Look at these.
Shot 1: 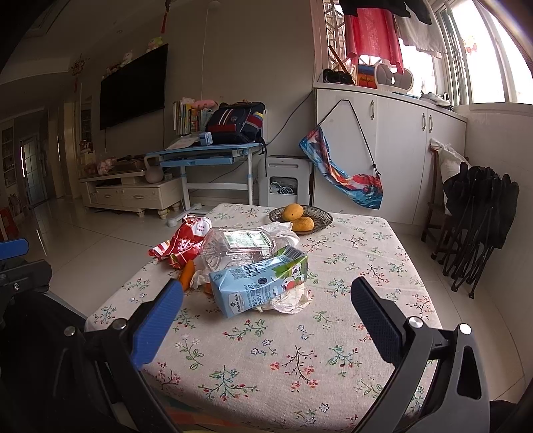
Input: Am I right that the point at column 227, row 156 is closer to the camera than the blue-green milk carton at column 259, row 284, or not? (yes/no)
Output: No.
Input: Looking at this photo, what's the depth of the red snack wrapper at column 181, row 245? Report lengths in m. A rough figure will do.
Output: Roughly 0.4 meters.
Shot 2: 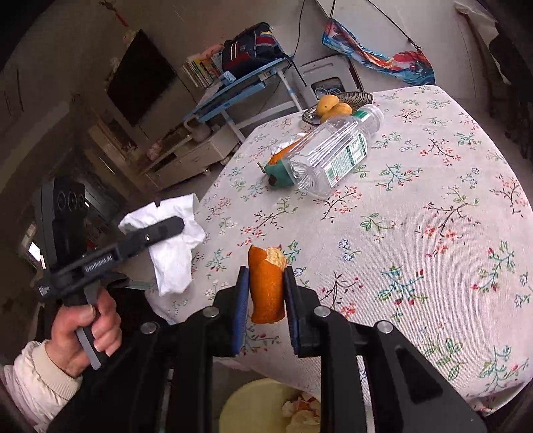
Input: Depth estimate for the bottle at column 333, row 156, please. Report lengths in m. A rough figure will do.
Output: Roughly 0.2 meters.
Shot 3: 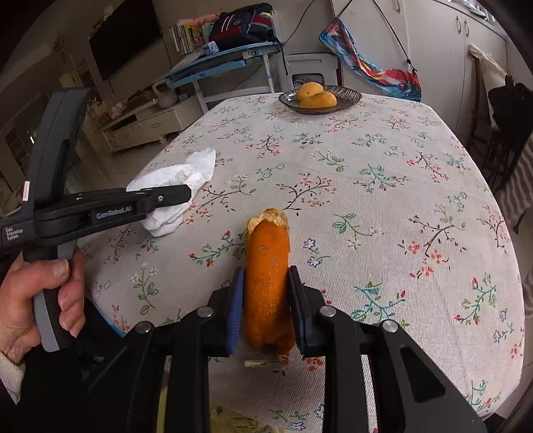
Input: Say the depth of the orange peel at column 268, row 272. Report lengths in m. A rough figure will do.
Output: Roughly 0.1 meters.
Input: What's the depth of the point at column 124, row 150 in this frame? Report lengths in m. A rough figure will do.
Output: Roughly 1.9 meters.
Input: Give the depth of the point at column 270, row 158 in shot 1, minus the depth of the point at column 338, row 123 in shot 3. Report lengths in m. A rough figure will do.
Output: 1.1 meters.
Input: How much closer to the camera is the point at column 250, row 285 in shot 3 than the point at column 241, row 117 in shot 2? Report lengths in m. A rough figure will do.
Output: 1.5 meters.
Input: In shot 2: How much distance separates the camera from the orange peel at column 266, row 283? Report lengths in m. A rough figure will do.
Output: Roughly 0.1 meters.
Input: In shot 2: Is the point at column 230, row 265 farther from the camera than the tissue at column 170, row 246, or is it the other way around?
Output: The point at column 230, row 265.
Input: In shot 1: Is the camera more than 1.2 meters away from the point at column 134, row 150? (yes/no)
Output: Yes.
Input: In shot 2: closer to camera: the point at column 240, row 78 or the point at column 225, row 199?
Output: The point at column 225, row 199.
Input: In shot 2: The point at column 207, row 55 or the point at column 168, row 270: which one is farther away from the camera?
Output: The point at column 207, row 55.
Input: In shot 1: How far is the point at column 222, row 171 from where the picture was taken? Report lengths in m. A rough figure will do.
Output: Roughly 1.6 meters.
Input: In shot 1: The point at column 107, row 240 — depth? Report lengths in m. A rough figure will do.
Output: Roughly 1.3 meters.
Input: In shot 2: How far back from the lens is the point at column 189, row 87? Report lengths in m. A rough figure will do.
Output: Roughly 1.5 meters.
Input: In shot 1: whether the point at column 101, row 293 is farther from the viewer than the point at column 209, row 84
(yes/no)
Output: No.
